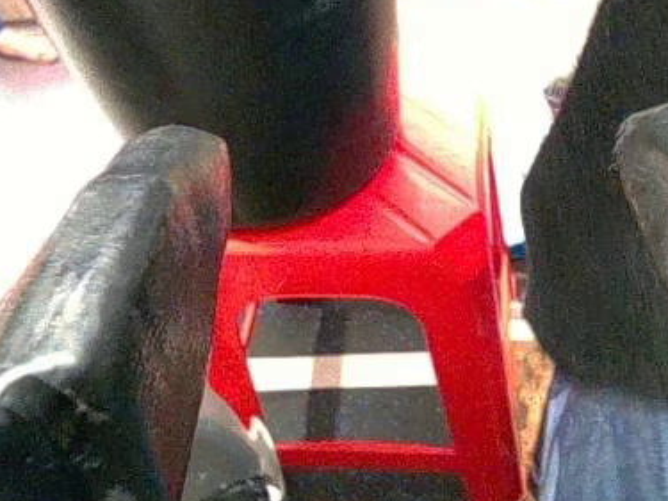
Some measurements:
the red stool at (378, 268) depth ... 21 inches.
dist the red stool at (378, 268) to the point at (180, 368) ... 18 inches.
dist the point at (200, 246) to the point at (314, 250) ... 18 inches.
